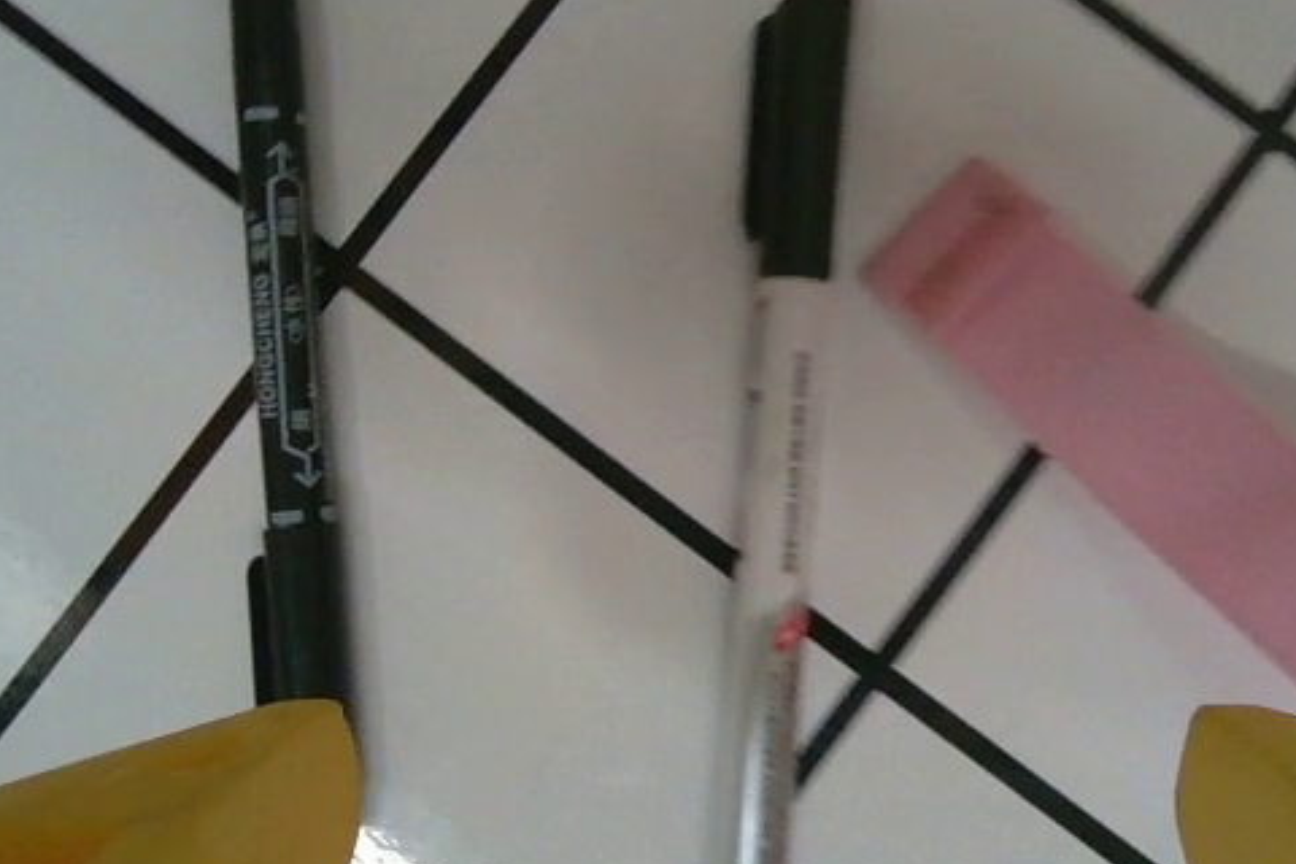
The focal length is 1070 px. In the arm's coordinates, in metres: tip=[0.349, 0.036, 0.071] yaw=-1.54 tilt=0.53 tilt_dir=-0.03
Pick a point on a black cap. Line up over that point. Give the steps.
Black cap: pixel (811, 133)
Where the gripper would land: (748, 636)
Error right in the picture ≈ 0.009 m
Error up in the picture ≈ 0.072 m
Picture right, in the arm's axes = (cos(yaw), sin(yaw)) = (cos(-1.54), sin(-1.54)) = (0.031, -1.000)
Picture up, in the arm's axes = (-sin(yaw), cos(yaw)) = (1.000, 0.031)
Move = error right × picture right + error up × picture up = 0.009 × (0.031, -1.000) + 0.072 × (1.000, 0.031) = (0.072, -0.007) m
Goal = tip + move = (0.349, 0.036) + (0.072, -0.007) = (0.421, 0.029) m
Distance to move = √(0.072² + (-0.007)²) = 0.072 m
Already lined up (within 0.02 m)? 0.072 ≥ 0.02, so no
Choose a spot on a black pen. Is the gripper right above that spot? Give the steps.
Black pen: pixel (284, 295)
Where the gripper would land: (748, 636)
Error right in the picture ≈ -0.067 m
Error up in the picture ≈ 0.049 m
Picture right, in the arm's axes = (cos(yaw), sin(yaw)) = (cos(-1.54), sin(-1.54)) = (0.031, -1.000)
Picture up, in the arm's axes = (-sin(yaw), cos(yaw)) = (1.000, 0.031)
Move = error right × picture right + error up × picture up = -0.067 × (0.031, -1.000) + 0.049 × (1.000, 0.031) = (0.047, 0.069) m
Goal = tip + move = (0.349, 0.036) + (0.047, 0.069) = (0.396, 0.105) m
Distance to move = √(0.047² + 0.069²) = 0.083 m
Lined up (within 0.02 m)? 0.083 ≥ 0.02, so no
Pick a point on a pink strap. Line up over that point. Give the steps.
Pink strap: pixel (1240, 511)
Where the gripper would land: (748, 636)
Error right in the picture ≈ 0.071 m
Error up in the picture ≈ 0.018 m
Picture right, in the arm's axes = (cos(yaw), sin(yaw)) = (cos(-1.54), sin(-1.54)) = (0.031, -1.000)
Picture up, in the arm's axes = (-sin(yaw), cos(yaw)) = (1.000, 0.031)
Move = error right × picture right + error up × picture up = 0.071 × (0.031, -1.000) + 0.018 × (1.000, 0.031) = (0.020, -0.070) m
Goal = tip + move = (0.349, 0.036) + (0.020, -0.070) = (0.369, -0.034) m
Distance to move = √(0.020² + (-0.070)²) = 0.073 m
Already lined up (within 0.02 m)? 0.073 ≥ 0.02, so no
